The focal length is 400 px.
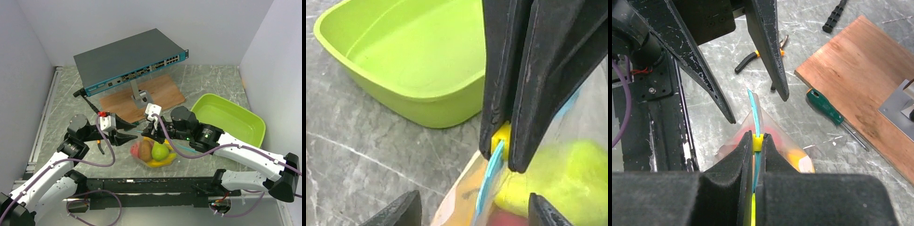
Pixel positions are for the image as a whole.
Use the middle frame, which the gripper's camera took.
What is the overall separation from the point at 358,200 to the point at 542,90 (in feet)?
1.15

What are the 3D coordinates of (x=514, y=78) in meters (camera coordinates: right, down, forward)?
(0.021, -0.012, 0.148)

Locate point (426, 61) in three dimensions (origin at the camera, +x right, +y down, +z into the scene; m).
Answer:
(-0.043, -0.075, 0.613)

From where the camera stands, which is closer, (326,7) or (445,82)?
(445,82)

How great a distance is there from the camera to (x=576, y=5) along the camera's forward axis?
0.413ft

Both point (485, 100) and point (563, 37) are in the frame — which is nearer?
point (563, 37)

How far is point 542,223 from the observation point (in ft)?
0.35

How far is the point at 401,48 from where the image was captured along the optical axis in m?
0.65

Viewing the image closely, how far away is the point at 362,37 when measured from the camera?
638 mm

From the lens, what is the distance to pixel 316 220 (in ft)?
1.43

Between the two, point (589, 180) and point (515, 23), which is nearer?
point (515, 23)

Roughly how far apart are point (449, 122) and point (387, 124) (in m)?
0.09

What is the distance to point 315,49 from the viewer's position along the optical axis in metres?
0.67

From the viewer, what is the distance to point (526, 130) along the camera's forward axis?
145 mm

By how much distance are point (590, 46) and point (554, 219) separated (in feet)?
0.28

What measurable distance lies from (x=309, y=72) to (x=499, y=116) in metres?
0.54

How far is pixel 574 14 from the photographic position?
0.418 ft

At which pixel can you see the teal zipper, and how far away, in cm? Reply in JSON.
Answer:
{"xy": [492, 173], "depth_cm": 15.1}
